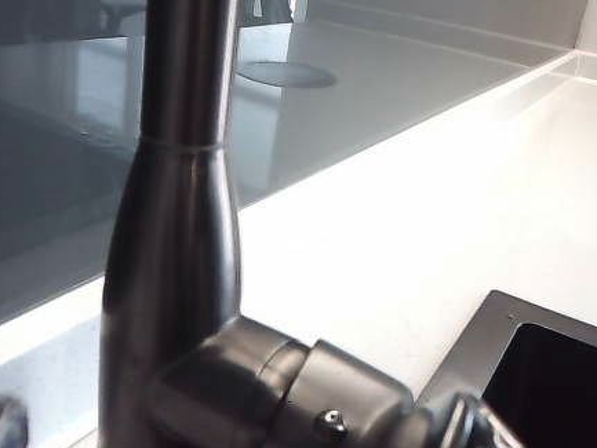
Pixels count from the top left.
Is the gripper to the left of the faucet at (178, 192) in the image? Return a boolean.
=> False
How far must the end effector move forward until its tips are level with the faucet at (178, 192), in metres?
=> 0.076
